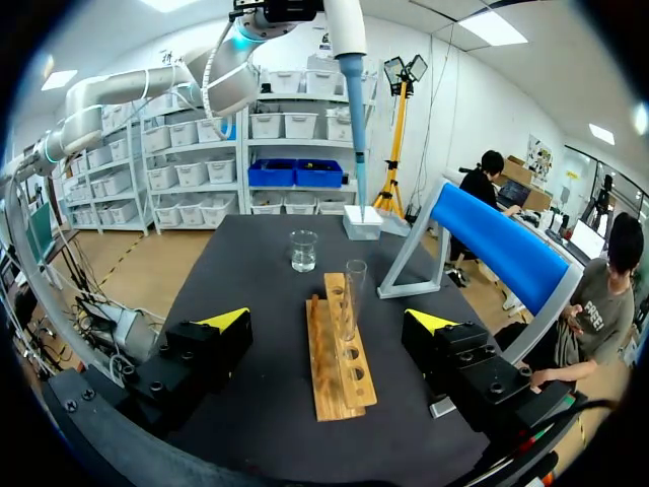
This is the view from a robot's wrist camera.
From the viewpoint of this photo, the spot at pixel (199, 128) is 1.53 m away.
Relative to the spot at pixel (473, 250), the spot at pixel (421, 73) is further back by 1.06 m.
The z-distance from the camera to the spot at pixel (358, 119) is 0.14 m.
Seen from the camera, the spot at pixel (194, 171) lies at a depth of 1.69 m.
The camera is separated from the spot at pixel (211, 260) by 0.52 m.
